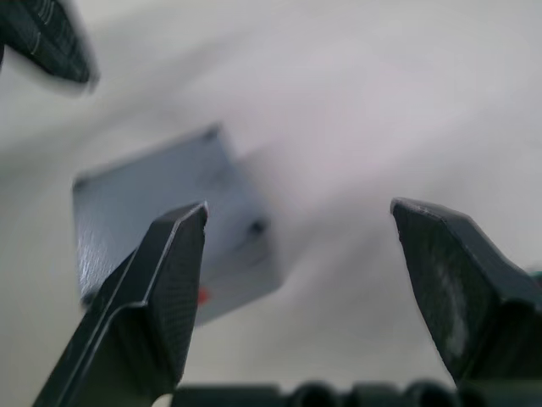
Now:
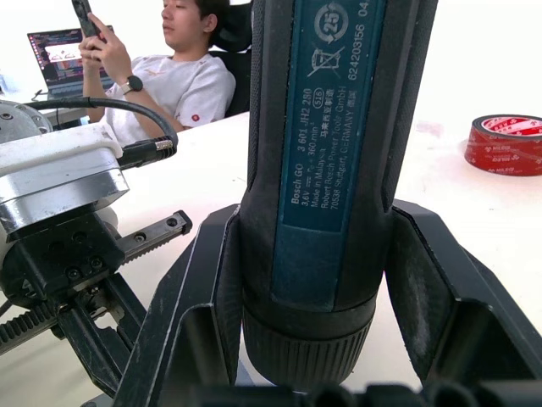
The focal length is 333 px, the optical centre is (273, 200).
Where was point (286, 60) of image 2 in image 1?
out of view
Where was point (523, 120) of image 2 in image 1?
out of view
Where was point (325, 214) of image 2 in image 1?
out of view
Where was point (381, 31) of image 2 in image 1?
out of view
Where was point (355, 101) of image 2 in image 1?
out of view
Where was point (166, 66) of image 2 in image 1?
out of view
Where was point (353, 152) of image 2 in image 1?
out of view
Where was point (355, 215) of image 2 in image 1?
moved
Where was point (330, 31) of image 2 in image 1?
out of view
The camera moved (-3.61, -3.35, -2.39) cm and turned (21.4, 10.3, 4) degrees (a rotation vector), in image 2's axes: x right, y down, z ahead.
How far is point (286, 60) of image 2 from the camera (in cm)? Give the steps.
Same point in image 1: out of view, so can't triangulate
Estimated depth ~ 6.2 cm
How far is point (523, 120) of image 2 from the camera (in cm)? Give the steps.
Same point in image 1: out of view, so can't triangulate
Estimated depth ~ 46.0 cm
